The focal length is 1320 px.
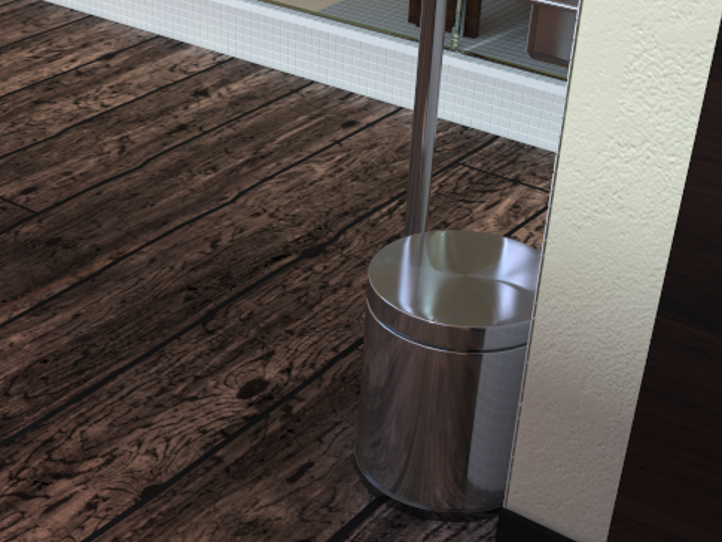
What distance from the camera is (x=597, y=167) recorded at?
1.16 m

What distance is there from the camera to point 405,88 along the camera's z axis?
254 centimetres

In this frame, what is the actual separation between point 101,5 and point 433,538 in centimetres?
181

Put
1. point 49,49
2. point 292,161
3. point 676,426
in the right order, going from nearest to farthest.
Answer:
point 676,426 → point 292,161 → point 49,49

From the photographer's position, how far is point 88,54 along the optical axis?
276cm

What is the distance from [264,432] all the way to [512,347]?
40cm

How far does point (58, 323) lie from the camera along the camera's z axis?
1.86 meters

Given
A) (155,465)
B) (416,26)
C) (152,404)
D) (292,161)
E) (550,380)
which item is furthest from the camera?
(416,26)

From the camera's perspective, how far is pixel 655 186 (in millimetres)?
1130

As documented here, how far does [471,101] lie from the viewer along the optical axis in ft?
8.10

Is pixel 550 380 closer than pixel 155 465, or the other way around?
pixel 550 380

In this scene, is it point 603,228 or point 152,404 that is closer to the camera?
point 603,228

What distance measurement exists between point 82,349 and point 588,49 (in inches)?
37.6

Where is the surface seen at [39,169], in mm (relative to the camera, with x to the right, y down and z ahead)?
(-566, -180, 2283)

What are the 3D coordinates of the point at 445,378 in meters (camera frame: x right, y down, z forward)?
(0.09, 0.12, 1.42)

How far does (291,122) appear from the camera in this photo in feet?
8.17

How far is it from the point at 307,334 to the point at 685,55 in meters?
0.91

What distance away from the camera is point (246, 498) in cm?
157

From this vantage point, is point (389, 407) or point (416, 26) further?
point (416, 26)

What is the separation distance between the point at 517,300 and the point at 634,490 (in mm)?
639

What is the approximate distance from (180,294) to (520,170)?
0.71 metres

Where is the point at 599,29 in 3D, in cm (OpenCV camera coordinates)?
(19, -20, 109)

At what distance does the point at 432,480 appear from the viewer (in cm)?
152
